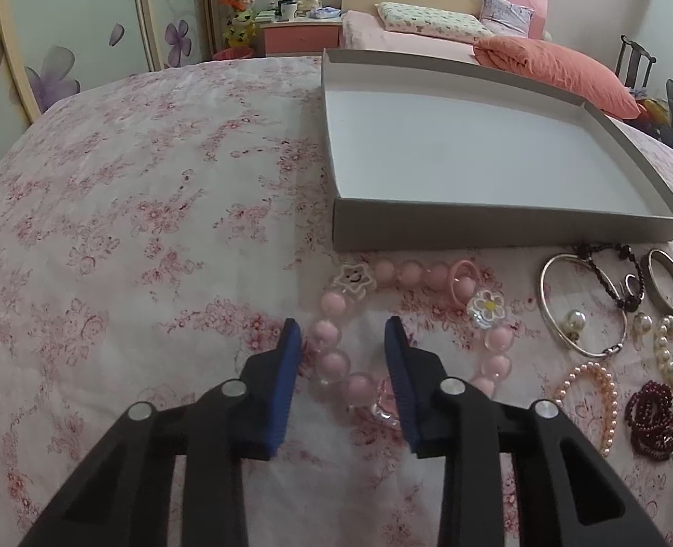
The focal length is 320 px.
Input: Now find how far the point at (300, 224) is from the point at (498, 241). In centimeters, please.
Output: 10.6 cm
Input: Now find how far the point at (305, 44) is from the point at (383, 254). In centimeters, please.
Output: 187.1 cm
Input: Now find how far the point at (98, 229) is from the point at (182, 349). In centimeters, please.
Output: 10.7 cm
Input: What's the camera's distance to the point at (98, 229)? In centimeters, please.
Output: 15.7 cm
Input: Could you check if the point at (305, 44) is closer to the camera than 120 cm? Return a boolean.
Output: false
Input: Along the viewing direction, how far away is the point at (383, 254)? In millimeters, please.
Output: 155 mm
